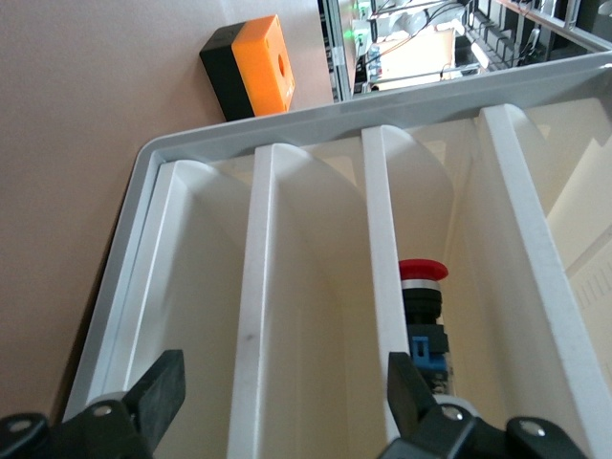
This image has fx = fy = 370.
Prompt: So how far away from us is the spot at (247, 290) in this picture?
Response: The spot at (247, 290) is at a depth of 18.2 centimetres.

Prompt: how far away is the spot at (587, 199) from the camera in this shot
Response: The spot at (587, 199) is at a depth of 23.1 centimetres.

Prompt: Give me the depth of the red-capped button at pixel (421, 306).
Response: The red-capped button at pixel (421, 306) has a depth from the camera of 21.1 centimetres.

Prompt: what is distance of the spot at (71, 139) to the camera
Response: The spot at (71, 139) is at a depth of 19.3 centimetres.

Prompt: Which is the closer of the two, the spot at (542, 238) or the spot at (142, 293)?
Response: Of the spot at (542, 238) and the spot at (142, 293), nearest the camera position is the spot at (542, 238).

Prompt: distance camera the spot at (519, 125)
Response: Measured from the camera, the spot at (519, 125) is 21.4 centimetres away.

